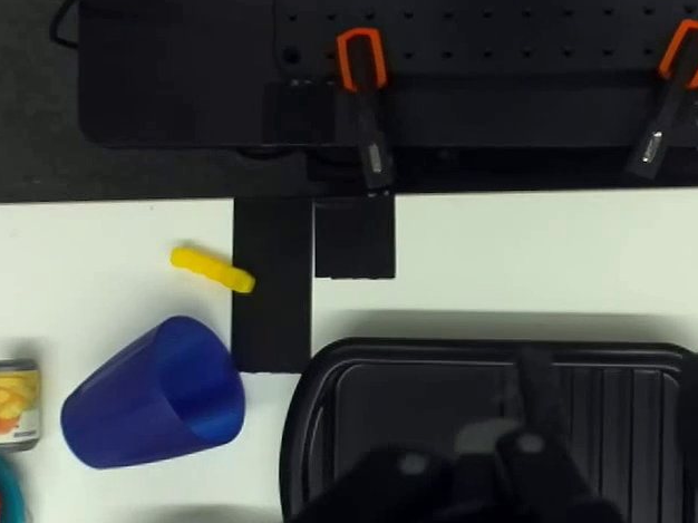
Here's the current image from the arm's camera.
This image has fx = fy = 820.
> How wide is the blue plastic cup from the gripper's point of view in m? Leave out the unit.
0.068
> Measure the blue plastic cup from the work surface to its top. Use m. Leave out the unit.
0.068
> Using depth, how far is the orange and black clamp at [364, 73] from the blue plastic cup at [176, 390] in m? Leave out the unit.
0.228
